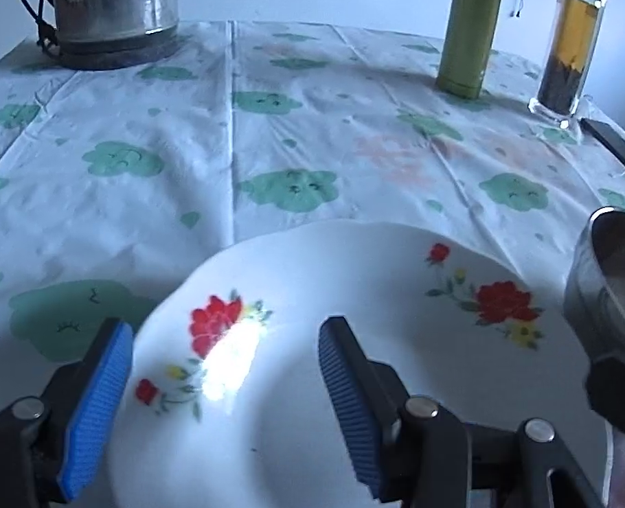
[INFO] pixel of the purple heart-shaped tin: purple heart-shaped tin not found
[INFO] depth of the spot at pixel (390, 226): 7 in
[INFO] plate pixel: (408, 355)
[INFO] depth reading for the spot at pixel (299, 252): 7 in
